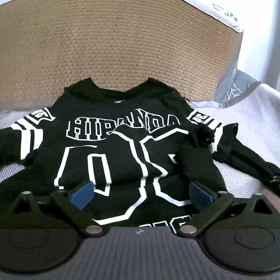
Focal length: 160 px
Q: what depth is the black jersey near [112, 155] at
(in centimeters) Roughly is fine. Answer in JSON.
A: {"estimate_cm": 26}
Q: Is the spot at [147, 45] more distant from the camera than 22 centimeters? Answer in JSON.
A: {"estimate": true}
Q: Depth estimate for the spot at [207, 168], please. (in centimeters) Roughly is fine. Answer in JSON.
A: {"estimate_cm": 22}
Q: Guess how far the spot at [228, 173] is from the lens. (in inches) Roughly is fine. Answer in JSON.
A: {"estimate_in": 11}
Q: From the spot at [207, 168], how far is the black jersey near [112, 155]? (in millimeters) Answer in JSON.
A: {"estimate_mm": 151}
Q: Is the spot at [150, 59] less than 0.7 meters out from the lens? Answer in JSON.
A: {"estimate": true}
